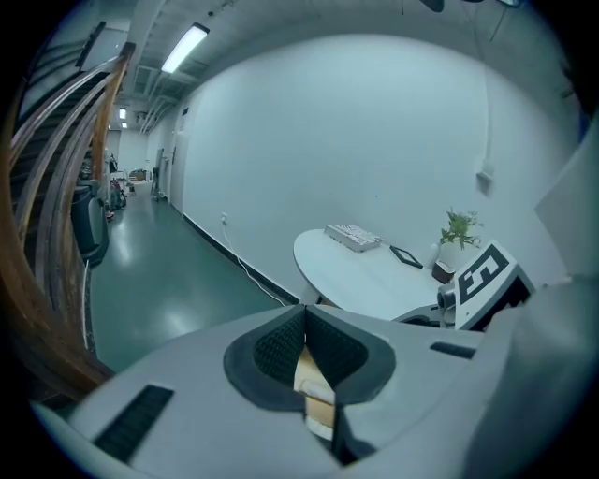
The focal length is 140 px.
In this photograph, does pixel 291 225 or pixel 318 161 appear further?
pixel 291 225

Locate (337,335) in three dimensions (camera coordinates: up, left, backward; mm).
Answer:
(-53, -19, -67)

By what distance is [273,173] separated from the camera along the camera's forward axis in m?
0.934

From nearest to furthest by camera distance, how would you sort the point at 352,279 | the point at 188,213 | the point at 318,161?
the point at 352,279, the point at 318,161, the point at 188,213

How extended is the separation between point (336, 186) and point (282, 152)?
1.487 feet

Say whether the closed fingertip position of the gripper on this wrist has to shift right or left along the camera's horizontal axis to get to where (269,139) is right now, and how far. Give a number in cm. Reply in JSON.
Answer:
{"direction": "left", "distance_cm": 24.6}

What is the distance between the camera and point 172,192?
6.580 ft

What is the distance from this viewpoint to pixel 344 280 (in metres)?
0.306

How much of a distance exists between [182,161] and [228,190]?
4.637 feet

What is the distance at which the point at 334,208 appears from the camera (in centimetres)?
79.2

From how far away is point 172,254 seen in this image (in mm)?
1176

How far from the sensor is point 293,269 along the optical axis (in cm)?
103.4

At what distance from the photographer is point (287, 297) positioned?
3.649 feet

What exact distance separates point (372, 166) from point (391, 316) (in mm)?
701

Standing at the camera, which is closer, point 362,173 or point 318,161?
point 362,173

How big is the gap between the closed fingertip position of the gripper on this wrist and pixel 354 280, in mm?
240

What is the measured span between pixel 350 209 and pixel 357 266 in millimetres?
455

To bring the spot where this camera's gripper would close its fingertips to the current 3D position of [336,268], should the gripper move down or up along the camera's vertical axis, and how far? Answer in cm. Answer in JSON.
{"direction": "down", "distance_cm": 2.4}

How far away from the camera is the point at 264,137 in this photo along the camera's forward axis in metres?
0.909

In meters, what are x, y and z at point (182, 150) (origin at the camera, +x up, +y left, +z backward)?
(1.366, 1.842, -1.592)

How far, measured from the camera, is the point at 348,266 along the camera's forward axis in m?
0.371

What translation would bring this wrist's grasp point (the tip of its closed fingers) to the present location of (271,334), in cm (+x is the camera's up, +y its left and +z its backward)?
(0.3, 2.3, 4.6)

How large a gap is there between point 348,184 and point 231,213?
1.049 m

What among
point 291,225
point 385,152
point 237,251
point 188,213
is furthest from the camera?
point 188,213

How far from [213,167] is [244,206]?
65.3 cm

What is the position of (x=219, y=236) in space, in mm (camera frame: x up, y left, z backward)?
(19, 901, -1421)

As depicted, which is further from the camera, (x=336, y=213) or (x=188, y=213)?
(x=188, y=213)
